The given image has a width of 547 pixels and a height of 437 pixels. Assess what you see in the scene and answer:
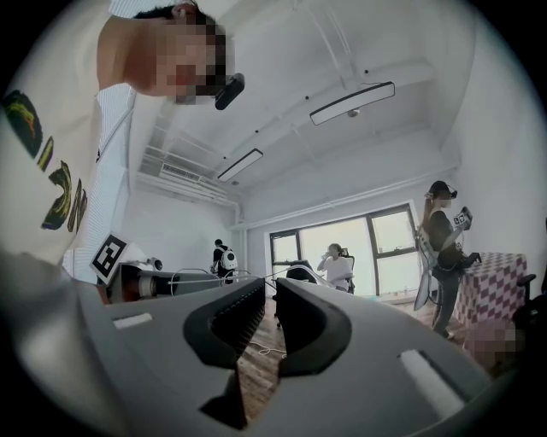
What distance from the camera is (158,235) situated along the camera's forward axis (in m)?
2.27

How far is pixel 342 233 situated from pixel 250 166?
101.18 inches

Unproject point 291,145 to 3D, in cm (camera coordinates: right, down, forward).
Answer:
(32.4, -147.9, 241.7)

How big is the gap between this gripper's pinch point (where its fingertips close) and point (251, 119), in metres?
2.52

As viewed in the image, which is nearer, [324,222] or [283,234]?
[324,222]

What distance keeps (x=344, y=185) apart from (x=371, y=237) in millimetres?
1163

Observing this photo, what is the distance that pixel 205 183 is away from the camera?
292.4cm

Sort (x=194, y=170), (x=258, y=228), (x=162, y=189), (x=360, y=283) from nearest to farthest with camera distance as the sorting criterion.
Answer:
(x=360, y=283) < (x=162, y=189) < (x=194, y=170) < (x=258, y=228)

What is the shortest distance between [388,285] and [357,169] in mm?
2301

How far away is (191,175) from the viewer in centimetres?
268.1

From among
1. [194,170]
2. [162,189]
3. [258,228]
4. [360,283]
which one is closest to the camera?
[360,283]

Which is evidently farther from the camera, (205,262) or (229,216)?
(229,216)

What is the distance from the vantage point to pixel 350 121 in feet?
5.96

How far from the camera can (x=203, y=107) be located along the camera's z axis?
4.987 ft

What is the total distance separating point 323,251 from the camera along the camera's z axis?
2735 mm

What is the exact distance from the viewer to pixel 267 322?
201.0 centimetres

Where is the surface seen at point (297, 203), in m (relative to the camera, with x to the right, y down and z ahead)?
(0.493, -0.329, 2.864)

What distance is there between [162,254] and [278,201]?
9.690 ft

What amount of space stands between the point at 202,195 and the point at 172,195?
74.0cm

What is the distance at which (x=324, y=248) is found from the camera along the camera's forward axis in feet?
8.96

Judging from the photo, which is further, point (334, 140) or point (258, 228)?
point (258, 228)

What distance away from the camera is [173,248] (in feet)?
8.10

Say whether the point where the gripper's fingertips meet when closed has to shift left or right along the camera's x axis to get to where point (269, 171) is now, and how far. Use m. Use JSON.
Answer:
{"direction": "left", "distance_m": 0.127}

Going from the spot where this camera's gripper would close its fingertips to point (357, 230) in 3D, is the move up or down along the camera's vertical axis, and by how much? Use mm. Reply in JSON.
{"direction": "down", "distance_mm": 207}

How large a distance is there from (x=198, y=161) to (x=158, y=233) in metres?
1.86

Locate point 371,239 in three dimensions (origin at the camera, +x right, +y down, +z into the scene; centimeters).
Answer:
(188.4, 41.6, 218.0)

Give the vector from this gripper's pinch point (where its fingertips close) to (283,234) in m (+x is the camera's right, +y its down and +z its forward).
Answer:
(0.223, 0.367, 3.233)
